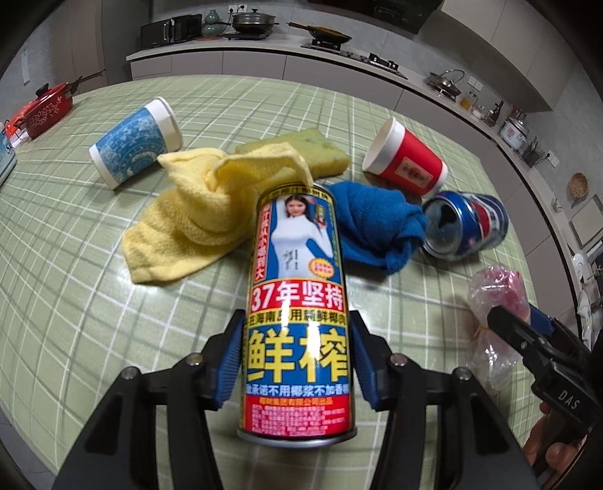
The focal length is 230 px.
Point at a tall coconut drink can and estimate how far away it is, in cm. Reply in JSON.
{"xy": [298, 302], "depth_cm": 9.4}
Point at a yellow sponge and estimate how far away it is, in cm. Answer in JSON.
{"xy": [313, 151], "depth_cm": 20.6}
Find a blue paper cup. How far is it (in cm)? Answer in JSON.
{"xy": [136, 143], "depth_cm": 14.9}
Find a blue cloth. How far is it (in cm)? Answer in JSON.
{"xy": [373, 226], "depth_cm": 15.4}
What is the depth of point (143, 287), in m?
0.136
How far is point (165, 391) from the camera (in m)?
0.064
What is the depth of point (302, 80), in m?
1.175
